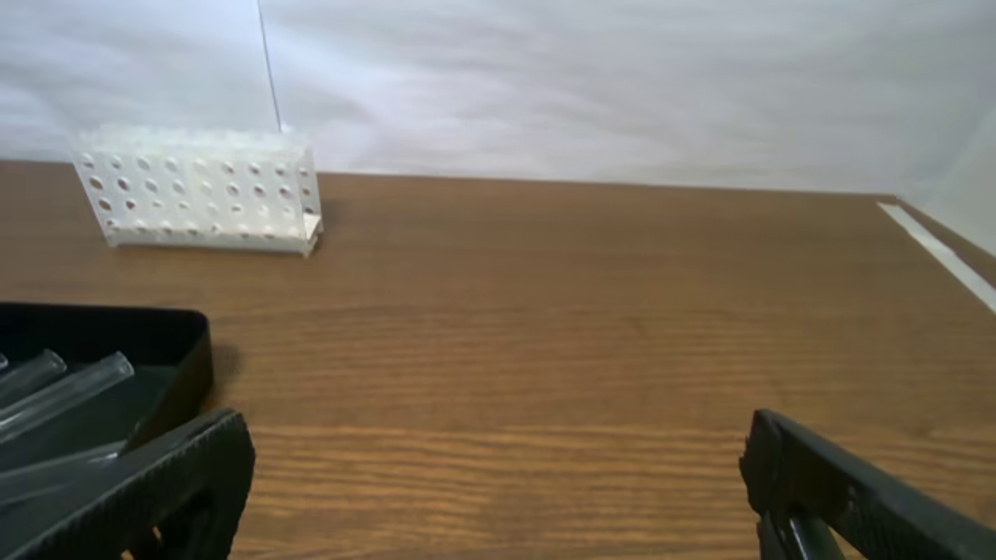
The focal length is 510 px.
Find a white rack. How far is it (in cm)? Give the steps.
Position in the image: (189, 187)
Edge pixels: (195, 245), (199, 131)
Size in pixels = sqrt((199 - 195)**2 + (245 - 131)**2) = 114 px
Physical size ~ 9.8 cm
Distance from the camera = focal length * physical size / size in pixels = 510 * 9.8 / 114 = 43.8 cm
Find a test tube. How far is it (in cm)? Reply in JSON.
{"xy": [84, 383], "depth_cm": 31.0}
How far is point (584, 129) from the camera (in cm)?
58.9
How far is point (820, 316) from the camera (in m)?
0.42
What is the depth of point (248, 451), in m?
0.09
